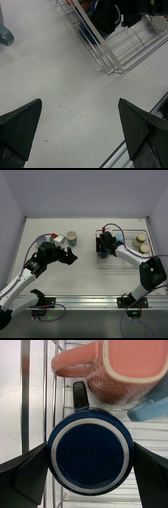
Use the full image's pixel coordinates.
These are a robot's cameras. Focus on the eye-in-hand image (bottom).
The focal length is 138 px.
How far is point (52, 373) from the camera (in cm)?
22.4
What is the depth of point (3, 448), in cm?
23.7
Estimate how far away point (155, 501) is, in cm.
8.8
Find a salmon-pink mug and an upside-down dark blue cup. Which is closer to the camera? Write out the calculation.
Salmon-pink mug: pixel (130, 368), depth ~ 9.8 cm
Upside-down dark blue cup: pixel (90, 457), depth ~ 12.1 cm
Depths: 9.8 < 12.1
Closer to the camera: salmon-pink mug
